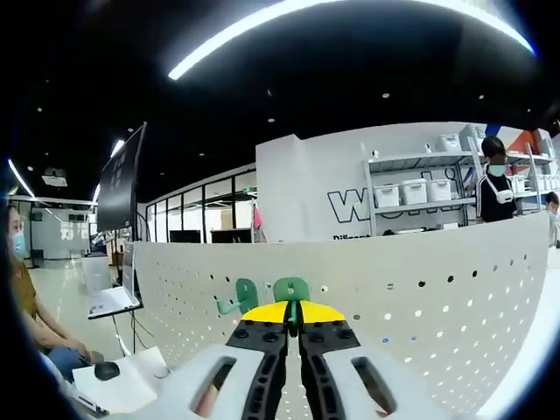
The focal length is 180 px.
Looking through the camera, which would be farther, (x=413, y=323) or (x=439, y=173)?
(x=439, y=173)

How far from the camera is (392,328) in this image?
0.368ft

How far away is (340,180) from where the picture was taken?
2.565m

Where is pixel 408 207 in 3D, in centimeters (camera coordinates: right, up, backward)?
(126.4, 7.9, -170.7)

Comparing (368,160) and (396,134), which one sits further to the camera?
(396,134)

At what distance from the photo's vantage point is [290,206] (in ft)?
8.694

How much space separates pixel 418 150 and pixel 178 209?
18.139 ft

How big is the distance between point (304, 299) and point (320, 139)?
2.915m

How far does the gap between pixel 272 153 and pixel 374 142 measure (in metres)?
1.573

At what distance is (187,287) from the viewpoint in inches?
8.34

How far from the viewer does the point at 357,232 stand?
8.053ft

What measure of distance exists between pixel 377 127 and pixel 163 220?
589.0 cm

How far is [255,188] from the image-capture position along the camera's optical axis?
3.611 meters

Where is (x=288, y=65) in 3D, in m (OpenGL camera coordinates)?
(-0.025, 1.643, -1.537)

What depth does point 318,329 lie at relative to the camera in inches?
2.99

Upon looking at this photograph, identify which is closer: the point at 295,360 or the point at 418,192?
the point at 295,360

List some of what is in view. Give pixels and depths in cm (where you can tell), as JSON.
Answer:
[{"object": "plate", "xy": [420, 297], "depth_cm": 10.6}, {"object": "mounted hook", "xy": [241, 297], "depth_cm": 17.0}, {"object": "seated person", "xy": [22, 290]}]

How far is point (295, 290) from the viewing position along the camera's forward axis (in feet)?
0.384
